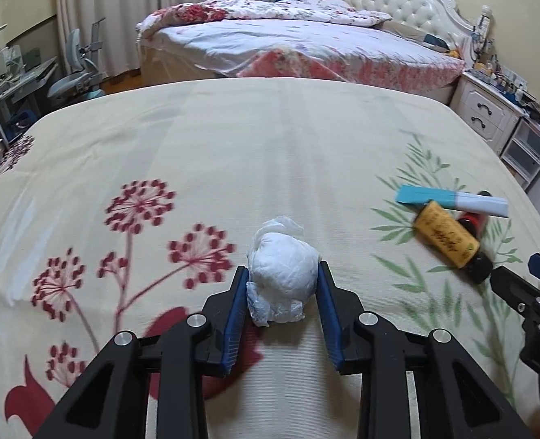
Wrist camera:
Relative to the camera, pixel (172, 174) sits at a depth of 185 mm.
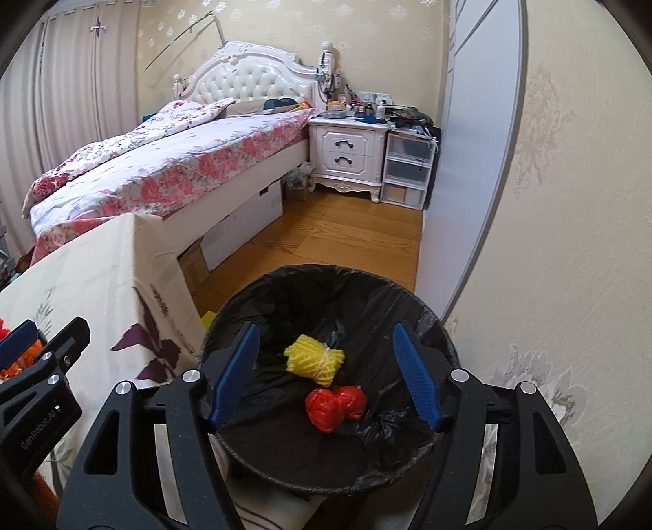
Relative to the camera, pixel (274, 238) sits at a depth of 1364 mm.
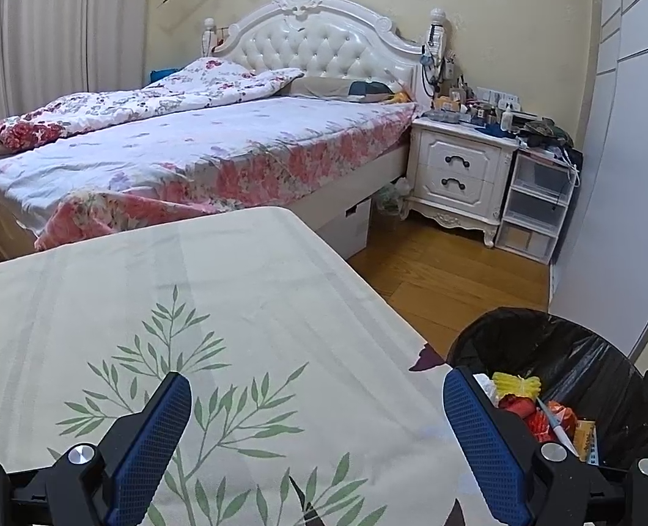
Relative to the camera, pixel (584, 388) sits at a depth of 363 mm.
